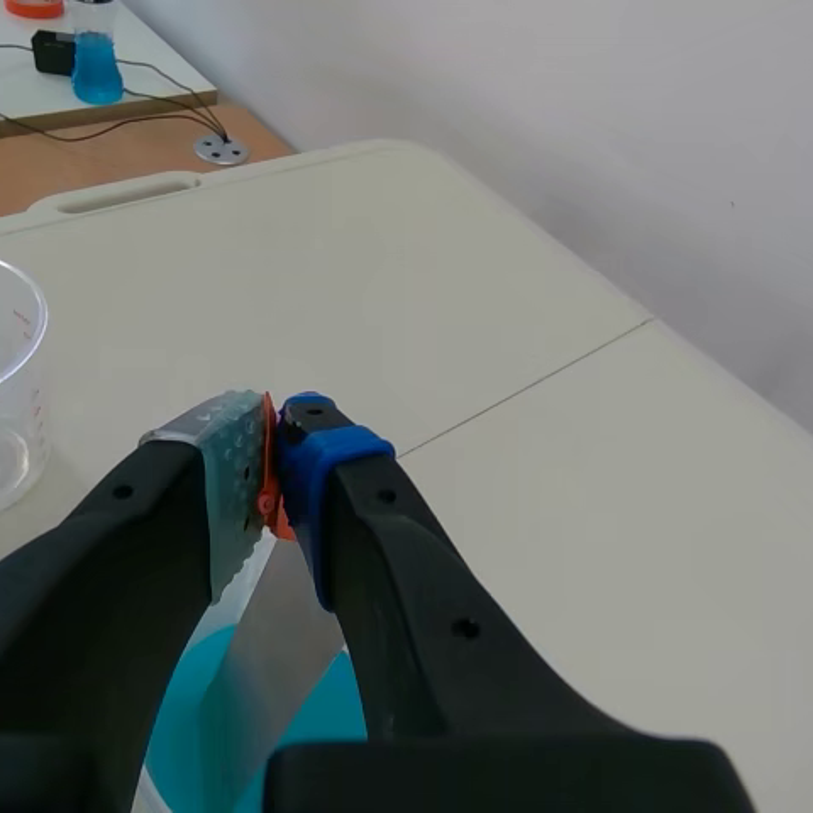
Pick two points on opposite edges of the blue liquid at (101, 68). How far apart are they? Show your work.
Real span ≈ 5.6 cm
Endpoints: (75, 68), (117, 68)
Span in pixels = 117 - 75 = 42 px
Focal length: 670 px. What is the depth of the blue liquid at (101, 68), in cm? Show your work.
Depth = focal length * real span / span in pixels = 670 * 5.6 / 42 = 89.3 cm
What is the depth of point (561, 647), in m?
0.290
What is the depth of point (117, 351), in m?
0.360
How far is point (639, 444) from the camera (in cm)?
37.9
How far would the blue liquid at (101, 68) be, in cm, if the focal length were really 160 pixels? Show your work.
Depth = focal length * real span / span in pixels = 160 * 5.6 / 42 = 21.3 cm
